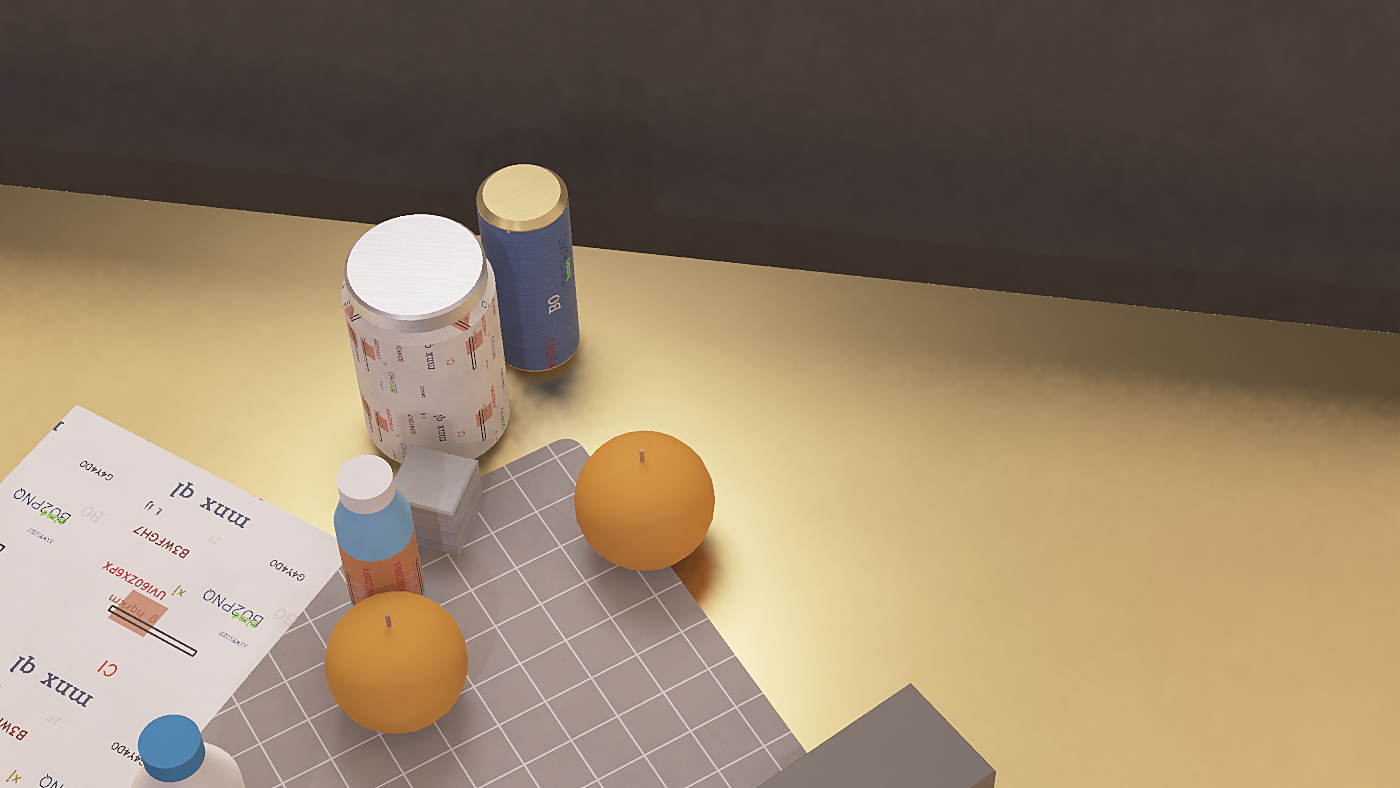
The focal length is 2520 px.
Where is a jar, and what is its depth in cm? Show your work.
Position in the image: (426, 337)
Edges: (409, 215), (438, 450)
Apparent size = sqrt((438 - 409)^2 + (450 - 215)^2) = 237 px
Actual size: about 14.0 cm
Depth = focal length * actual size / apparent size = 2520 * 14.0 / 237 = 148.9 cm
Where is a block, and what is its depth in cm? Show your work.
Position in the image: (440, 496)
Edges: (424, 546), (448, 453)
Apparent size = sqrt((448 - 424)^2 + (546 - 453)^2) = 96 px
Actual size: about 5.5 cm
Depth = focal length * actual size / apparent size = 2520 * 5.5 / 96 = 144.4 cm
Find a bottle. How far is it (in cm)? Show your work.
Position in the image: (375, 531)
Edges: (336, 537), (412, 522)
Apparent size = sqrt((412 - 336)^2 + (537 - 522)^2) = 77 px
Actual size: about 4.2 cm
Depth = focal length * actual size / apparent size = 2520 * 4.2 / 77 = 137.5 cm
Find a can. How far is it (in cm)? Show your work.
Position in the image: (531, 264)
Edges: (493, 271), (573, 263)
Apparent size = sqrt((573 - 493)^2 + (271 - 263)^2) = 80 px
Actual size: about 4.8 cm
Depth = focal length * actual size / apparent size = 2520 * 4.8 / 80 = 151.2 cm
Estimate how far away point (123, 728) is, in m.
1.39
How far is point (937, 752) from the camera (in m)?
1.32
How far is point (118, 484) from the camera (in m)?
1.49
